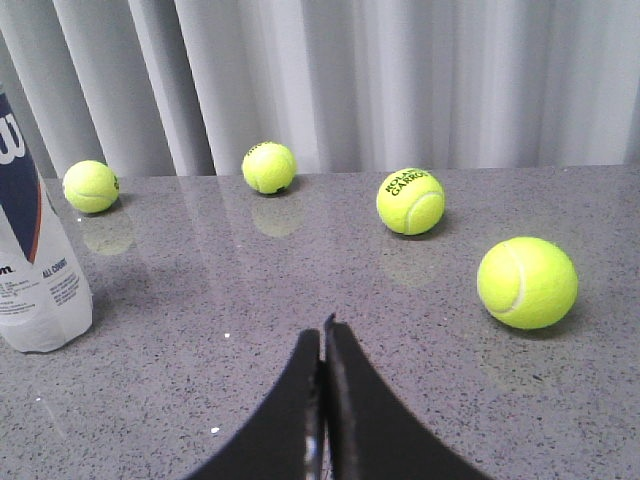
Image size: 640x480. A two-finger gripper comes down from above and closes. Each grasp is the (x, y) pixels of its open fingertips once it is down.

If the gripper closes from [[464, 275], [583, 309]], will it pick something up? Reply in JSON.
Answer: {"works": true}

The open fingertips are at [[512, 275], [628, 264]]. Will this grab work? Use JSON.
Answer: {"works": false, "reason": "finger_hits_object"}

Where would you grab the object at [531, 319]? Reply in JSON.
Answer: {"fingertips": [[472, 289], [587, 286]]}

